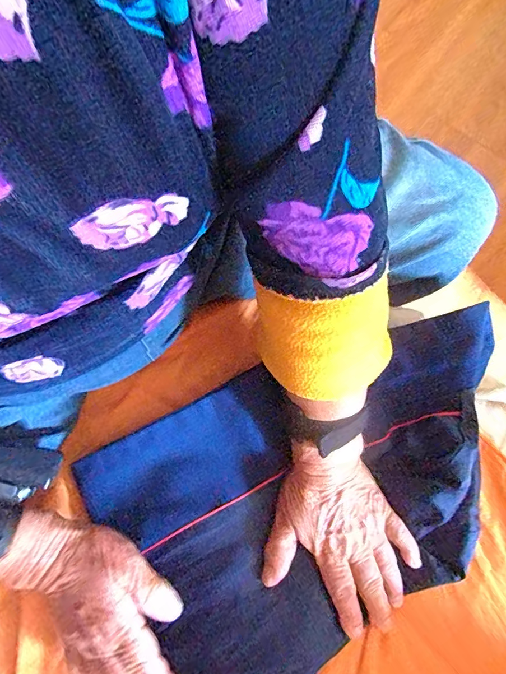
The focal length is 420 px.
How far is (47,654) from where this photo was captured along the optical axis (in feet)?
1.141

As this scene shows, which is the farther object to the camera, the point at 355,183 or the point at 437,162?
the point at 437,162

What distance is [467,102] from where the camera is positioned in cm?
98.3

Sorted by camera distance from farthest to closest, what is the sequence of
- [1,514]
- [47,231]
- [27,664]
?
[27,664] → [1,514] → [47,231]

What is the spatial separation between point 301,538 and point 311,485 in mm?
46

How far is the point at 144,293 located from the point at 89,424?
0.606 feet

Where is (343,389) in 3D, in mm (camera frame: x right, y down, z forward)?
(63, 36, 285)

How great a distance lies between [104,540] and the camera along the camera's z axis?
12.11 inches

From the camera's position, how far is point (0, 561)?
0.280 m

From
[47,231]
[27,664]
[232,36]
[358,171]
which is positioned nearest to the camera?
[232,36]

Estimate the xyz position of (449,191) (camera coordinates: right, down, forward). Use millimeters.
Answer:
(163, -120, 344)

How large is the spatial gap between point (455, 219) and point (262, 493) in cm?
28.4

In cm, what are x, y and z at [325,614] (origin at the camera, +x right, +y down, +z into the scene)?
(6.1, 23.5, 33.9)

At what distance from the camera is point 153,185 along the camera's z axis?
0.182m

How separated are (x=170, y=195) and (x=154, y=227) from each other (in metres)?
0.017

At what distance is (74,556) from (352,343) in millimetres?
248

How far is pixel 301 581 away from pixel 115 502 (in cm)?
17.2

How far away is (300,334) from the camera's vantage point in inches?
10.28

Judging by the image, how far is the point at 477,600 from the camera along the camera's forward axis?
1.158 ft

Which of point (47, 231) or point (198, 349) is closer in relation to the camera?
point (47, 231)

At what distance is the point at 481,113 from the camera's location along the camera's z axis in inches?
37.68

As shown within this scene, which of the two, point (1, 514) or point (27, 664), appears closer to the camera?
point (1, 514)

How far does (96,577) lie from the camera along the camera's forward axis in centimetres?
29.1
